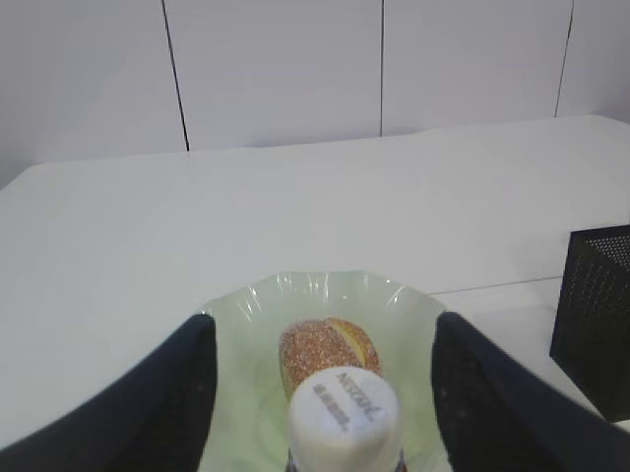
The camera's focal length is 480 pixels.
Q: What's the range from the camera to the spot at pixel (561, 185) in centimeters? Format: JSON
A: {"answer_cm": 71.4}
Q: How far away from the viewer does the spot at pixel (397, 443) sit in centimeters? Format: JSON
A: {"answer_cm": 13.3}
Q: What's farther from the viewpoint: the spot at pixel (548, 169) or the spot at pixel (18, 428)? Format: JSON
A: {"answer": "spot at pixel (548, 169)"}
